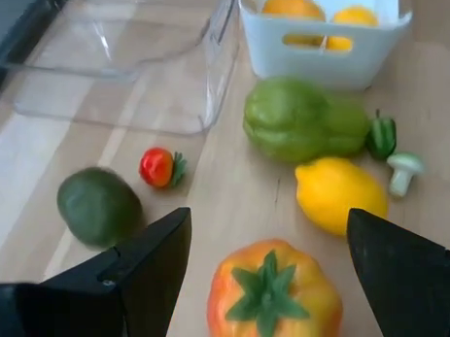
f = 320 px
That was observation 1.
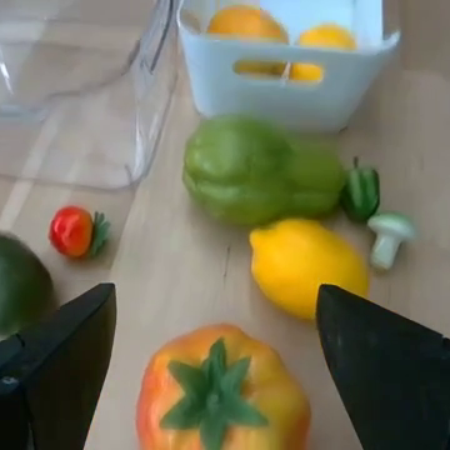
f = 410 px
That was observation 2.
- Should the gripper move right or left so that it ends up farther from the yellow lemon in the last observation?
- left
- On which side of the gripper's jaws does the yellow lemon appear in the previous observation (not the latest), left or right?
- right
